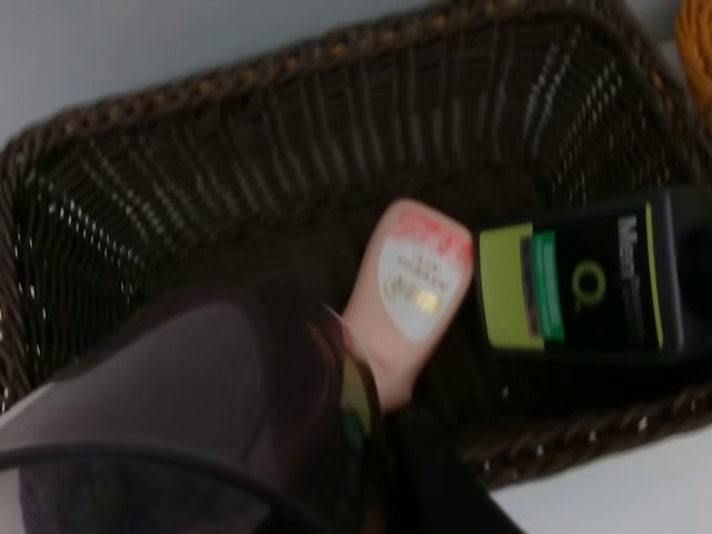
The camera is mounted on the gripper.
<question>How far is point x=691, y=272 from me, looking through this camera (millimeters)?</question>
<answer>It's roughly 238 millimeters from the lens.</answer>
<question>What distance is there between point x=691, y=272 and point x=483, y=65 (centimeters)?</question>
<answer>Estimated: 15.7 centimeters.</answer>
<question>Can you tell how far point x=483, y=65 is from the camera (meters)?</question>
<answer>0.344 meters from the camera.</answer>
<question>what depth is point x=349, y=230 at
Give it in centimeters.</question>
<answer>Maybe 37.5 centimeters.</answer>
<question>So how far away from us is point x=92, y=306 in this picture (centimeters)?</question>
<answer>The camera is 32.8 centimeters from point x=92, y=306.</answer>
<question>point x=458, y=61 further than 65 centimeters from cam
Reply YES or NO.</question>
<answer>NO.</answer>
